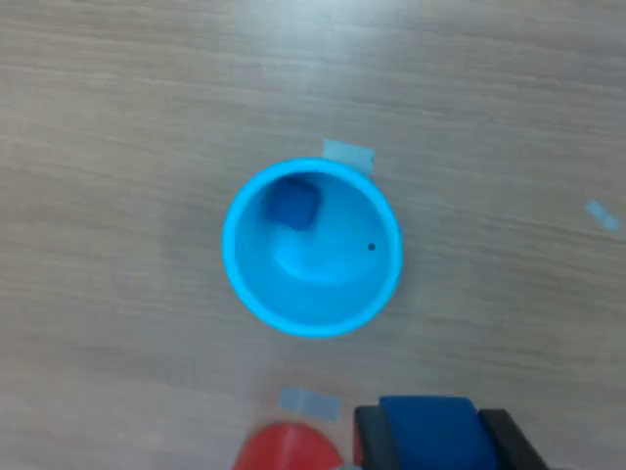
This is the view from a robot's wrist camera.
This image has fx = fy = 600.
(1) Tell me the width of the blue cup in the real world. Use centimeters. Format: JSON
Solution: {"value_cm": 9.8}
(2) Say the depth of the blue cup. Use centimeters. Format: JSON
Solution: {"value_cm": 39.4}
